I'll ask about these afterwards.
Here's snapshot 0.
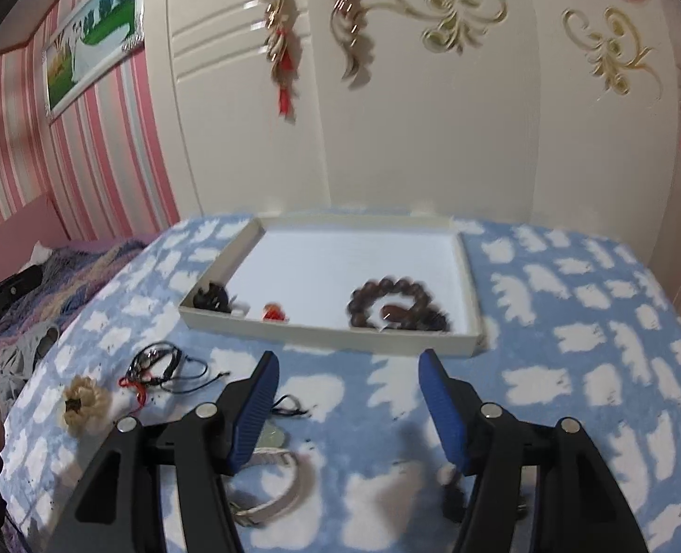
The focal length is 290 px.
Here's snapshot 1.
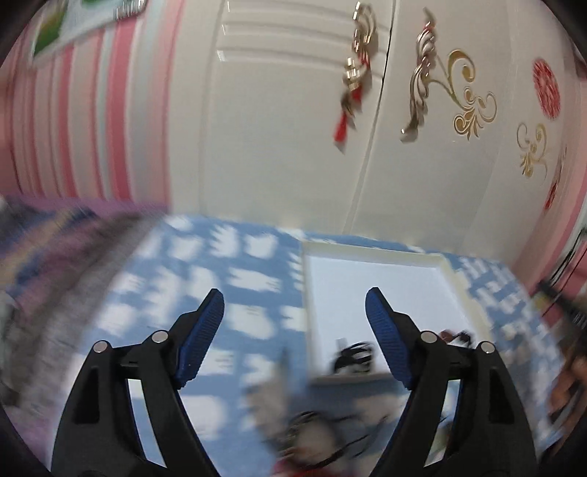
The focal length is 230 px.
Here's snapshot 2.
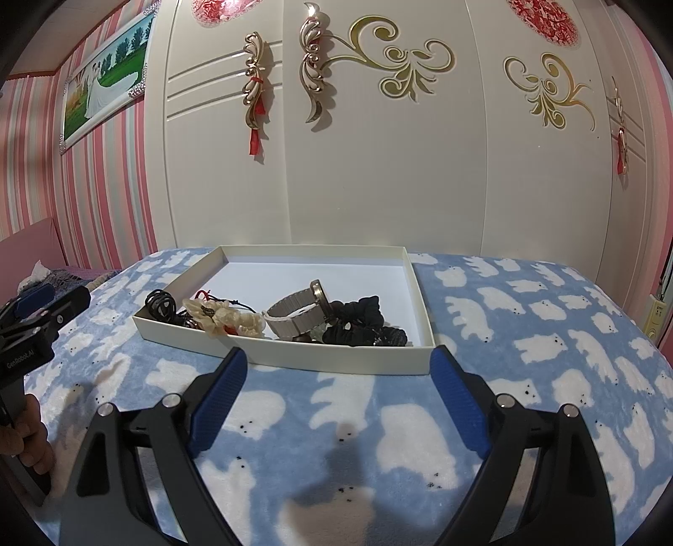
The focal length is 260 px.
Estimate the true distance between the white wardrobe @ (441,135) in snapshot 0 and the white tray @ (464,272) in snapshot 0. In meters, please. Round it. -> approx 0.26m
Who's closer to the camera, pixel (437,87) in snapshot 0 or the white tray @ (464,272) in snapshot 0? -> The white tray @ (464,272) in snapshot 0 is nearer the lens.
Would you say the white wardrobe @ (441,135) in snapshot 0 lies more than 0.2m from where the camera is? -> Yes
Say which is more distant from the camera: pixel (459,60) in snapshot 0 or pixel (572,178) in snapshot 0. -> Looks like pixel (572,178) in snapshot 0.
